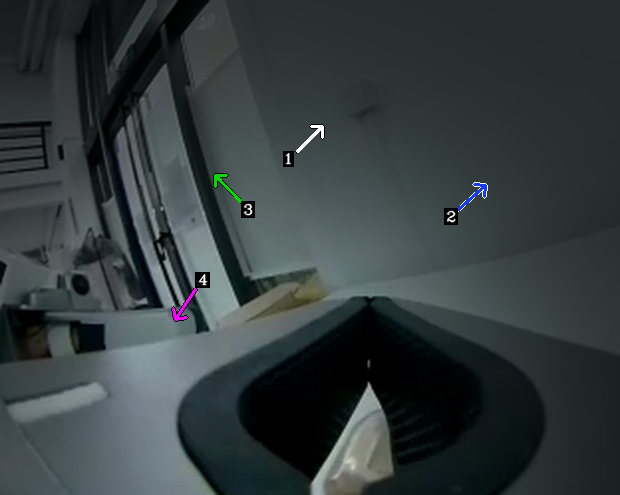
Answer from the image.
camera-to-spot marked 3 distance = 1805 mm
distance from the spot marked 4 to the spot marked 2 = 676 mm
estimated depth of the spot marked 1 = 842 mm
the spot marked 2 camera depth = 621 mm
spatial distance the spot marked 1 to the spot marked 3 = 1144 mm
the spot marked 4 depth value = 199 mm
